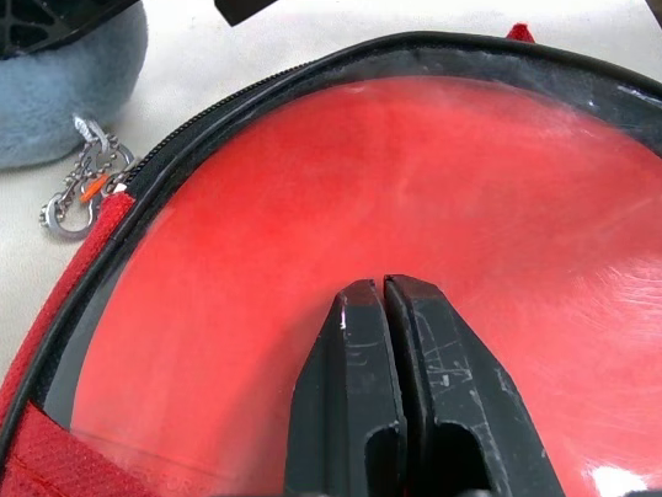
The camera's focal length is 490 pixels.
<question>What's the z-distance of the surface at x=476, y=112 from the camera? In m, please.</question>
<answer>The depth is 0.137 m.</answer>
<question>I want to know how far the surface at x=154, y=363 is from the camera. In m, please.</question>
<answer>0.096 m, roughly.</answer>
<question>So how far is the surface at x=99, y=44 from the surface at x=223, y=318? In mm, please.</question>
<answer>Roughly 81 mm in a straight line.</answer>
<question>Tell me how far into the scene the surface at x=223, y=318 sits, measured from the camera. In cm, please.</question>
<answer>It's about 10.2 cm away.</answer>
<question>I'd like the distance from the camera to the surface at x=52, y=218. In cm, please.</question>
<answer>That's 13.2 cm.</answer>
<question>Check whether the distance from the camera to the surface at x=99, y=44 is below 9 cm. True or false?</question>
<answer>false</answer>
